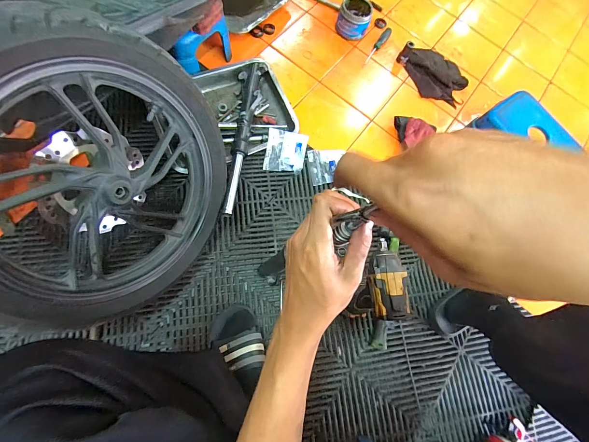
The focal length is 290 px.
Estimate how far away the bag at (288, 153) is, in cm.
76.8
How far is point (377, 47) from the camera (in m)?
0.933
